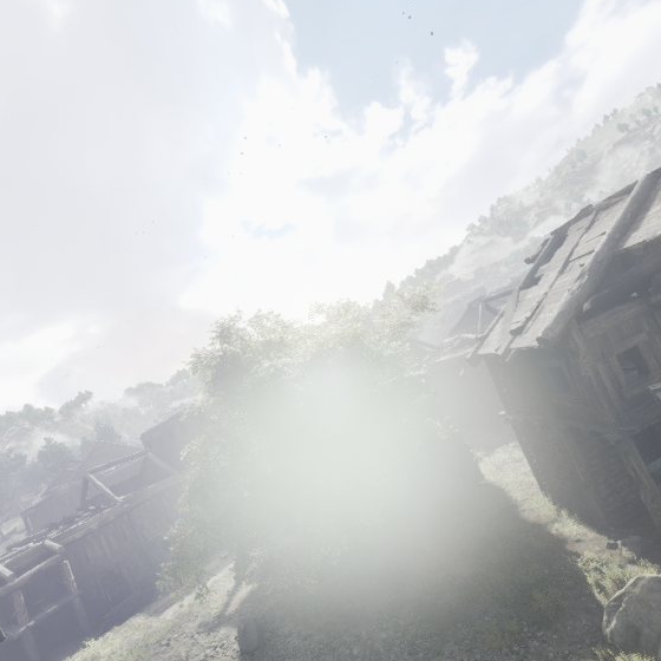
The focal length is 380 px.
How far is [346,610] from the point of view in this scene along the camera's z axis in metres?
13.0

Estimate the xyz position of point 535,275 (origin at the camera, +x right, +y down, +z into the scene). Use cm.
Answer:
(808, -210, 1525)

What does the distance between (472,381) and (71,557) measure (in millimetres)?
30074

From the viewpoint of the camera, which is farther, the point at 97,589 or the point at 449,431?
the point at 97,589

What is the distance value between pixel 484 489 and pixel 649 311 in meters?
11.4

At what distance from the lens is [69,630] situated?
20267 mm

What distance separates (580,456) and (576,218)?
869cm

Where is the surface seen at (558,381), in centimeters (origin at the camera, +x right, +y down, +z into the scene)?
(731, 170, 1222)

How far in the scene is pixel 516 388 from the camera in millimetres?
14262

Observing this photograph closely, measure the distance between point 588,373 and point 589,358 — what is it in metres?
0.43

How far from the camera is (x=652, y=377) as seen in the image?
10.6 metres

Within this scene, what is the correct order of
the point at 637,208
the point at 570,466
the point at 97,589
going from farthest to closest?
the point at 97,589 → the point at 570,466 → the point at 637,208

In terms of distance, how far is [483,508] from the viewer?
55.0ft

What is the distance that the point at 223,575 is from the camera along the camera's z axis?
20.5 m

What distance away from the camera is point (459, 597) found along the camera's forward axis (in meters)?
11.6

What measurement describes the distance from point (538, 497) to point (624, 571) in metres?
5.68

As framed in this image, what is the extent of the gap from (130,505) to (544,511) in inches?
1019

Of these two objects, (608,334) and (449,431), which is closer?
(608,334)

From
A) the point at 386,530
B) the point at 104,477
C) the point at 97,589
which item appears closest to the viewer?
the point at 386,530

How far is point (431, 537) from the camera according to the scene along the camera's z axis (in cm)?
1592

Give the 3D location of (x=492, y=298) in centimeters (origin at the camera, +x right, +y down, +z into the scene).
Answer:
(1361, -258, 3226)

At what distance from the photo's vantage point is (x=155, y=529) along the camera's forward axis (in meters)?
26.4

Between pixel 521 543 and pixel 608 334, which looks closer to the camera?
pixel 608 334
